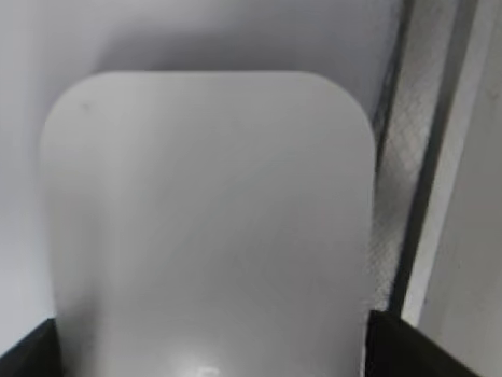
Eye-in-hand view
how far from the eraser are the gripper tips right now I'd put it at 2.5 cm.
